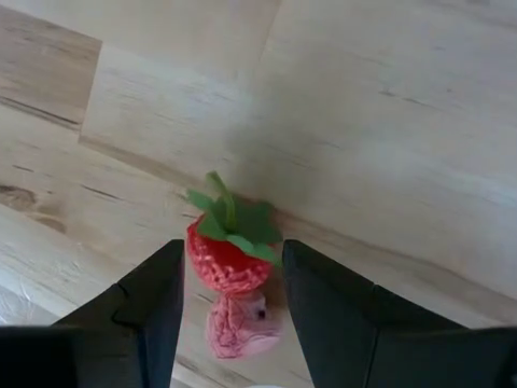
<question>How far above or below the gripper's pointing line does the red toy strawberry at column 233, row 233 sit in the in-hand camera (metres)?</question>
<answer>0.002 meters up</answer>
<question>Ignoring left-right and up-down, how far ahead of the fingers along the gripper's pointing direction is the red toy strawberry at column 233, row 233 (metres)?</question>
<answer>0.013 meters</answer>
